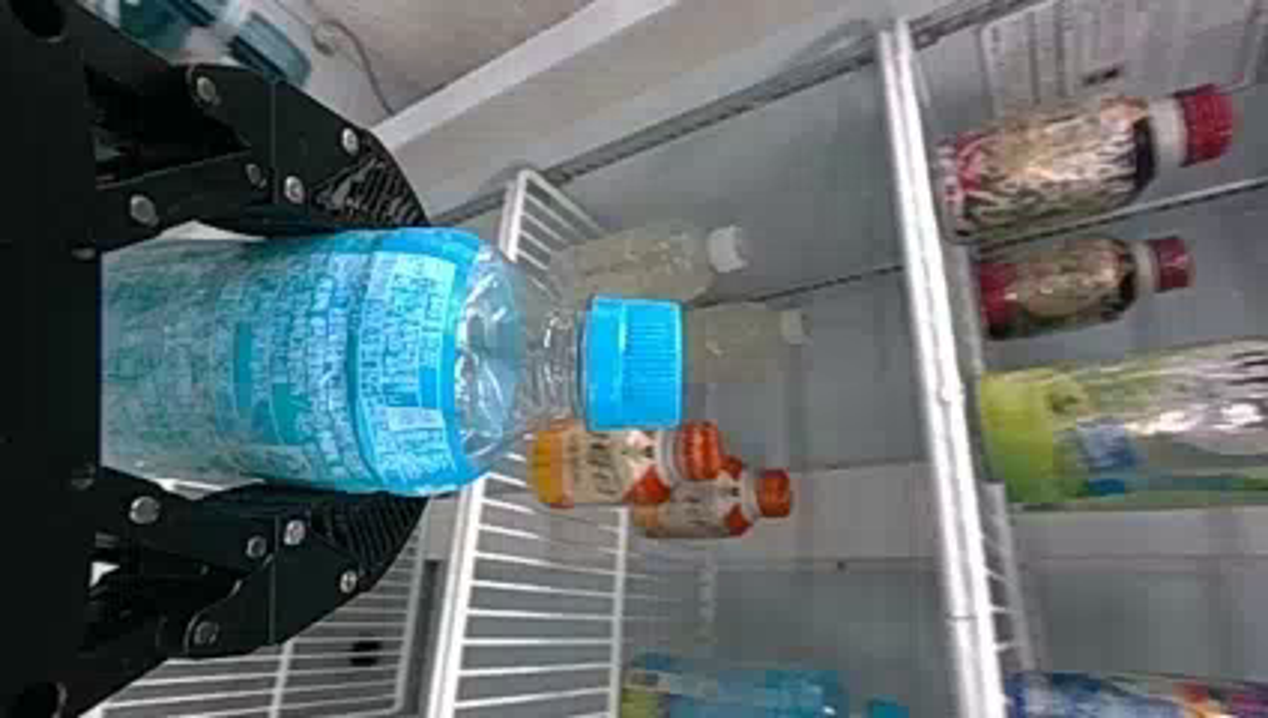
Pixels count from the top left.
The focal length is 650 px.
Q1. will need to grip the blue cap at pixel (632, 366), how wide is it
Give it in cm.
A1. About 2.2 centimetres across.

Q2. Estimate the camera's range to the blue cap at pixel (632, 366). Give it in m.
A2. Estimated at 0.152 metres.

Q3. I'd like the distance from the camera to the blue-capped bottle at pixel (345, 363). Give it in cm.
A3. The depth is 13.1 centimetres.

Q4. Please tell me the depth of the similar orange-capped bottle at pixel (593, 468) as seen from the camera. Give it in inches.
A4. 16.4 inches from the camera.

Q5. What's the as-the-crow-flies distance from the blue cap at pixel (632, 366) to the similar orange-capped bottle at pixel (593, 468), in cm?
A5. Looks like 27.6 centimetres.

